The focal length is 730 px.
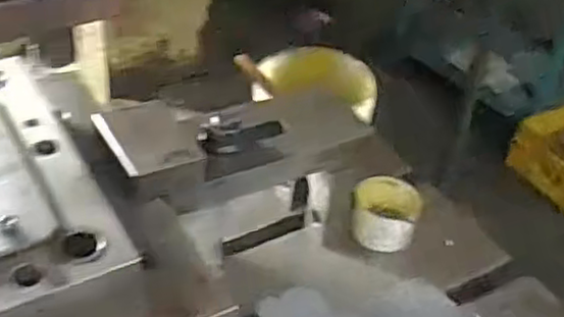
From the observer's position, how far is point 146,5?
907mm

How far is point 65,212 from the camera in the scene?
1.637 feet

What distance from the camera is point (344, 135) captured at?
0.71 m

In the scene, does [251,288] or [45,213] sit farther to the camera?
[251,288]

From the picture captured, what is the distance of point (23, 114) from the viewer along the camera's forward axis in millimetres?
585

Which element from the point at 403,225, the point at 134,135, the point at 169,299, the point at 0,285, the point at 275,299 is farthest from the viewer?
the point at 403,225

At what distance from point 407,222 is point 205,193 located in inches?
9.28

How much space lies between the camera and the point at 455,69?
8.892ft

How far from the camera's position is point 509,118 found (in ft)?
7.99

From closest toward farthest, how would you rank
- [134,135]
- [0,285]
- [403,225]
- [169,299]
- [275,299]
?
1. [0,285]
2. [169,299]
3. [134,135]
4. [275,299]
5. [403,225]

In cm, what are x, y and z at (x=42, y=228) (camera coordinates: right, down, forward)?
(-16.3, 4.8, 48.5)

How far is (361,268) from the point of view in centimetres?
73.4

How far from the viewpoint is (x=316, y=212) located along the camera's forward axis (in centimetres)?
76.5

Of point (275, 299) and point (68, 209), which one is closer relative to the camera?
point (68, 209)

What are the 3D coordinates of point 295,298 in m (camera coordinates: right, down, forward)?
(0.012, 0.129, 0.677)

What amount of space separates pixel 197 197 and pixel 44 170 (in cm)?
13.8

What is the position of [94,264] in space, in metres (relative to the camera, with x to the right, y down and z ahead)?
(-0.125, 0.071, 0.479)

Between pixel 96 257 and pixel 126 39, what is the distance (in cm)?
49.3

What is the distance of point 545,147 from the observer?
7.574 feet

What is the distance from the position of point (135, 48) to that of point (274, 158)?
0.35 m

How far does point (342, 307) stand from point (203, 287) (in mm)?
194

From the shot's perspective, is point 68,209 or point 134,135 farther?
point 134,135

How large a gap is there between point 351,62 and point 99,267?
458mm
